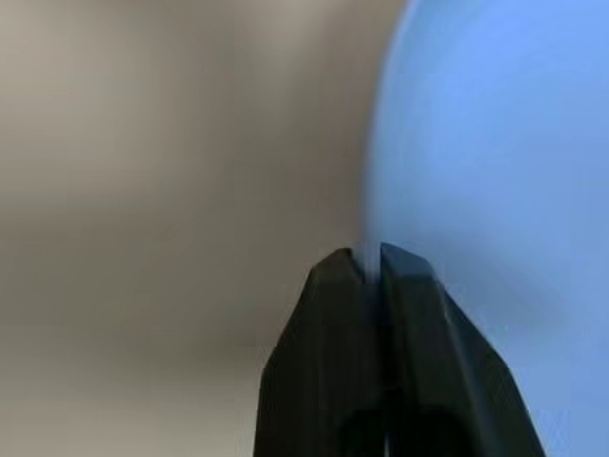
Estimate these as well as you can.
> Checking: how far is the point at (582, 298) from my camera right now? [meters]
0.118 meters.
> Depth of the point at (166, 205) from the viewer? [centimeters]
10.8 centimeters.
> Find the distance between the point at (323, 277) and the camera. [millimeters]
78 millimeters.
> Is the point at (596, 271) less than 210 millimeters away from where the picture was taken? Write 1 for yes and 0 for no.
1
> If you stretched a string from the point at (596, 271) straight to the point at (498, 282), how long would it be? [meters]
0.027 meters.
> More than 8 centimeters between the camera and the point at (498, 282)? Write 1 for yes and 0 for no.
1
